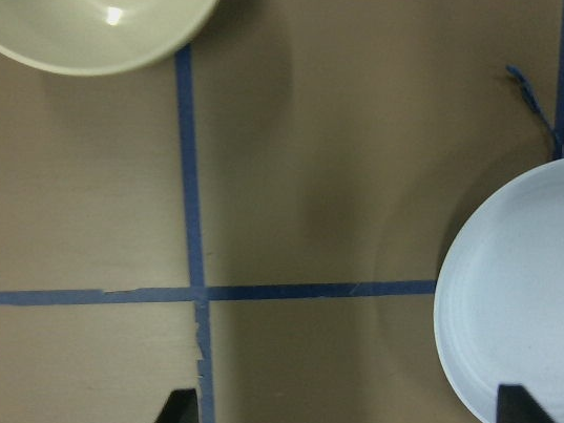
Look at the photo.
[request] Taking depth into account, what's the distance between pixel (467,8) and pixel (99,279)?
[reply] It's about 29.4 cm.
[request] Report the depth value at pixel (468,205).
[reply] The depth is 32.1 cm.
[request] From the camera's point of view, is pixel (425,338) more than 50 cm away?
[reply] No.
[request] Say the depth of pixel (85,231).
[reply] 32.0 cm, roughly.
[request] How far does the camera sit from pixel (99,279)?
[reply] Roughly 32.5 cm.
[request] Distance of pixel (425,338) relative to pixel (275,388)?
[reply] Close to 11.0 cm.
